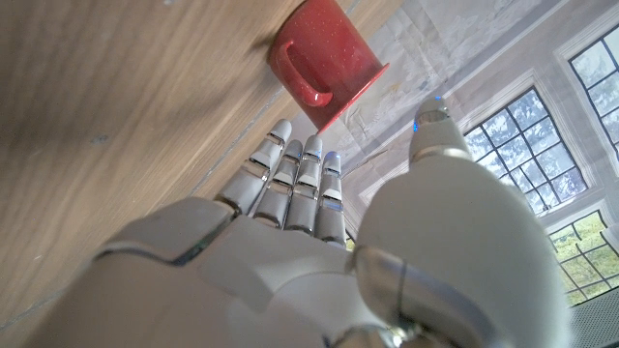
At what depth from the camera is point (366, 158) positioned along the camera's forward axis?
1.809 feet

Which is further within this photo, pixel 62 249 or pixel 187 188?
pixel 187 188

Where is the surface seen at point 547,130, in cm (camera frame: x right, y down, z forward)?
(50.6, -10.1, 46.4)

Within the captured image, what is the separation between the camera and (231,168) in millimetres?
461

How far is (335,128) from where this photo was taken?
550mm

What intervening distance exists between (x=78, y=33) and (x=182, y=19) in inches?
1.62

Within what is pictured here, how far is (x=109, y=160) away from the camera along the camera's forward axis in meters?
0.15

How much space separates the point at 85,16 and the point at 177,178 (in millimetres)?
216

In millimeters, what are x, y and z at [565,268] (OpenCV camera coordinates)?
(686, 219, 586)

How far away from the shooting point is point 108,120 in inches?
4.70

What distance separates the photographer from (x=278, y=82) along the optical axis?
0.27 meters

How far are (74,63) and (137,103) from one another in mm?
41

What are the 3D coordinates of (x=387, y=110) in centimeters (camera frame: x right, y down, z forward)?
(17.7, -15.7, 51.4)

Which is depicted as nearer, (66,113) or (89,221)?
(66,113)

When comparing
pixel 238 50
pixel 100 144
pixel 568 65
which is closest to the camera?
pixel 100 144

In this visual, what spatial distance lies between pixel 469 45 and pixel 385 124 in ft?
0.71

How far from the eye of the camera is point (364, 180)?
0.57 metres

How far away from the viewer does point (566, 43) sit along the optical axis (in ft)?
1.38

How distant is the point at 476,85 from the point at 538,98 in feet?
0.41

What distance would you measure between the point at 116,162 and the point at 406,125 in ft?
1.72

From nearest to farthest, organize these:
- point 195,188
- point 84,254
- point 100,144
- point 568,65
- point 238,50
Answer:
1. point 100,144
2. point 238,50
3. point 84,254
4. point 195,188
5. point 568,65

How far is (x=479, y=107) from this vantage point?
47.4 cm

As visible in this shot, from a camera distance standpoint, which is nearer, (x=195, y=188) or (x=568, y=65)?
(x=195, y=188)
